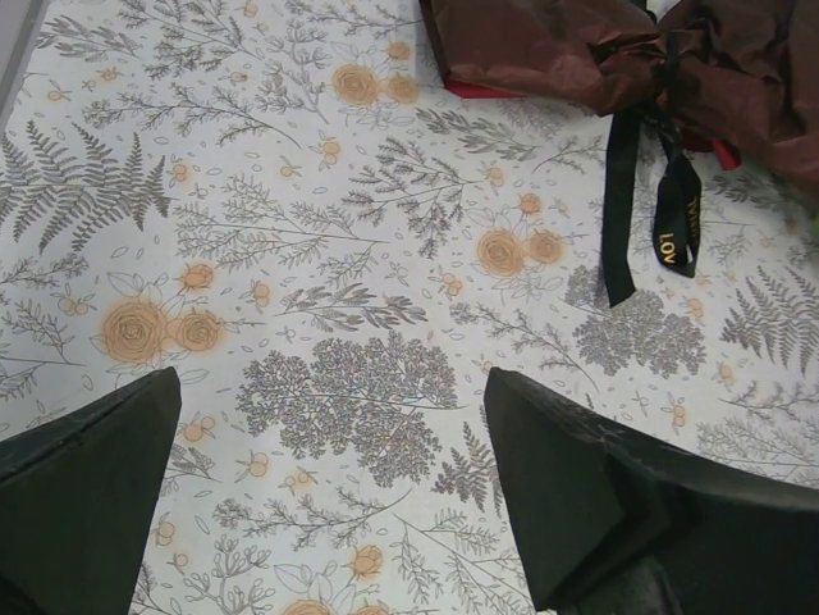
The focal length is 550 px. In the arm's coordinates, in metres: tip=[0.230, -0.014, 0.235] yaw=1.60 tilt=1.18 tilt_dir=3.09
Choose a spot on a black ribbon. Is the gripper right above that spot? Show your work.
Black ribbon: pixel (677, 218)
Going straight down, the gripper lands at: (268, 441)
Error right in the image ≈ 0.332 m
Error up in the image ≈ 0.184 m
Image right, in the arm's axes = (cos(yaw), sin(yaw)) = (cos(1.60), sin(1.60)) = (-0.029, 1.000)
Image up, in the arm's axes = (-sin(yaw), cos(yaw)) = (-1.000, -0.029)
Move = error right * image right + error up * image up = 0.332 * (-0.029, 1.000) + 0.184 * (-1.000, -0.029) = (-0.194, 0.327) m
Target = tip + move = (0.230, -0.014) + (-0.194, 0.327) = (0.036, 0.313) m
Length of the move = sqrt((-0.194)^2 + 0.327^2) = 0.380 m
Lined up (within 0.02 m)? 0.380 >= 0.02, so no
